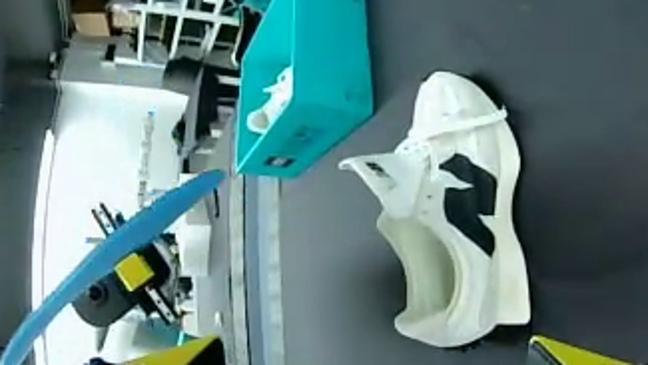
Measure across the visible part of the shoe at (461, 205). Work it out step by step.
Actual span ≈ 13.9 cm
Edge pixels: (382, 233), (515, 186)
Span in pixels = √((515 − 382)² + (233 − 186)²) = 141 px
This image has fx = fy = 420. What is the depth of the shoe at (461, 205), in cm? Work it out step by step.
Depth = focal length × actual span ÷ span in pixels = 420 × 13.9 ÷ 141 = 41.4 cm
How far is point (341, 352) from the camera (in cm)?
70.2
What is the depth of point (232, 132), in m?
1.75
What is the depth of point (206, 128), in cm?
352.7
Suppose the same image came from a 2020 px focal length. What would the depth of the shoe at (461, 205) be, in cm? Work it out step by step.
Depth = focal length × actual span ÷ span in pixels = 2020 × 13.9 ÷ 141 = 199.1 cm
